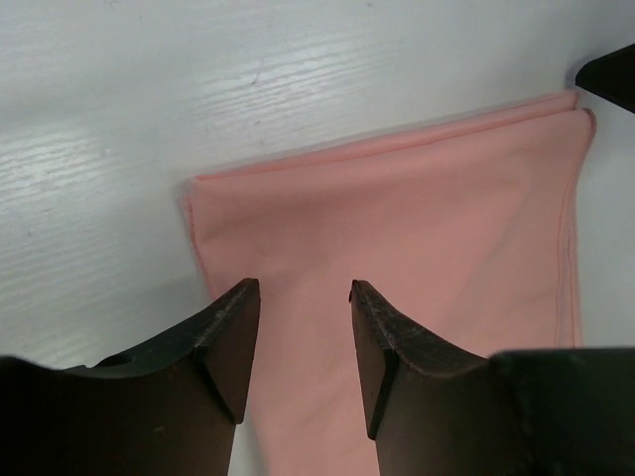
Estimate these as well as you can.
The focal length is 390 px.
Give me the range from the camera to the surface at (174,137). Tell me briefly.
Roughly 15.8 centimeters from the viewpoint.
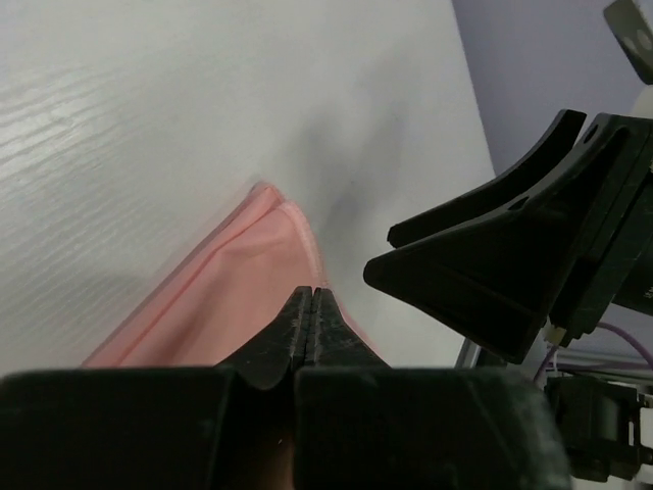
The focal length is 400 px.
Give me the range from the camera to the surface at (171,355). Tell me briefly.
Roughly 16.8 centimeters from the viewpoint.
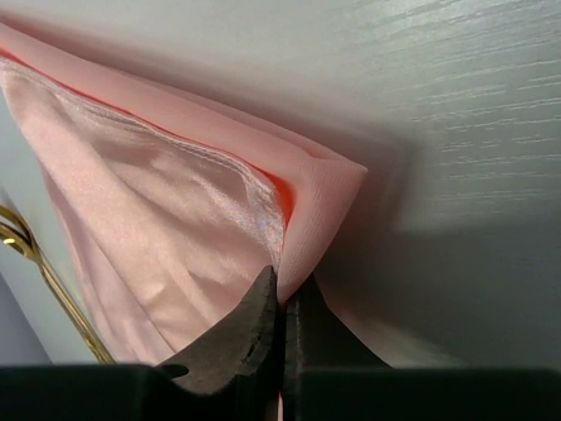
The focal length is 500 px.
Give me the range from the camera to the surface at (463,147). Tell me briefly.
Roughly 9.6 centimeters from the viewpoint.
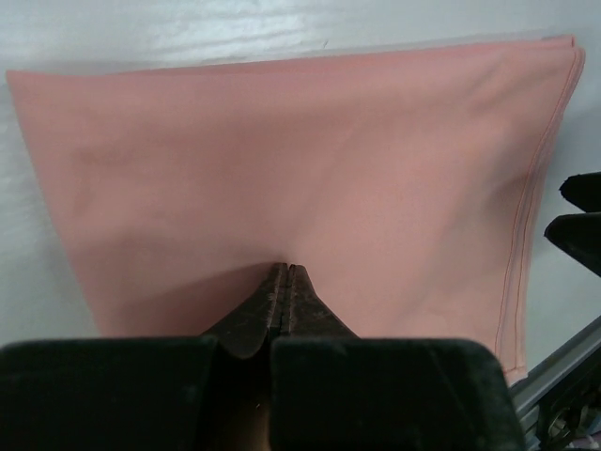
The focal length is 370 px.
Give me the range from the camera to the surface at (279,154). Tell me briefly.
Roughly 13.6 centimeters from the viewpoint.
